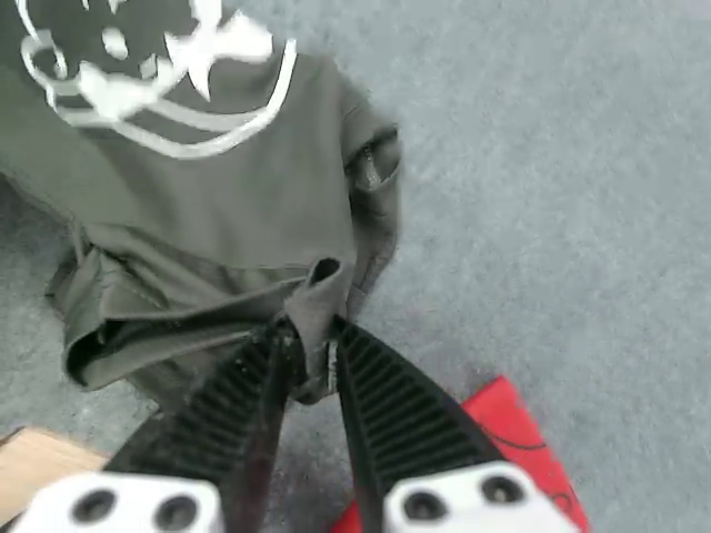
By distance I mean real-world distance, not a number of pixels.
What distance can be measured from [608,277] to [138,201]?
293 mm

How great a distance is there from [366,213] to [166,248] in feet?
0.354

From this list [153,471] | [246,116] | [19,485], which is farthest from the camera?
[246,116]

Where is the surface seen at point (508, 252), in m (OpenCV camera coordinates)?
(0.098, -0.004, 0.311)

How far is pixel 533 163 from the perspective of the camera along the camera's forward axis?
1.087 feet

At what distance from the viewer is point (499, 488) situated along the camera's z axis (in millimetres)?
77

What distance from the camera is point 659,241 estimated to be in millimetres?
367

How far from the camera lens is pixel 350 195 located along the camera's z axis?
0.907 feet

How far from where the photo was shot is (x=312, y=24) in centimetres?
29.1

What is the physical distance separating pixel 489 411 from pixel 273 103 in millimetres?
202

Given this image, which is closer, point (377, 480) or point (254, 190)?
point (377, 480)

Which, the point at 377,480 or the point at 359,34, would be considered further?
the point at 359,34

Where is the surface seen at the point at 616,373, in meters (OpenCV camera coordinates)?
(0.170, 0.073, 0.324)

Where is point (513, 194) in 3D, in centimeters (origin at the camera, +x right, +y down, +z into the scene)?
(10.4, -4.1, 32.1)

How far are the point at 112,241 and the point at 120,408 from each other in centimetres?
7.3

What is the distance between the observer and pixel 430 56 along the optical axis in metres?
0.316

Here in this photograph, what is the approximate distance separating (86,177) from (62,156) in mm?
13

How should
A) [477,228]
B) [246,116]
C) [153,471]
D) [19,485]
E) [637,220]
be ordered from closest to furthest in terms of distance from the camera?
[153,471] → [19,485] → [246,116] → [477,228] → [637,220]

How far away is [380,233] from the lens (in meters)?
0.282

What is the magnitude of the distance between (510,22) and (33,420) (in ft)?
1.178

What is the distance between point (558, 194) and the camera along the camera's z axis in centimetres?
33.4

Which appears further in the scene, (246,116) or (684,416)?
(684,416)

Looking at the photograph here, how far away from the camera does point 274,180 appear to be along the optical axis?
0.253 meters
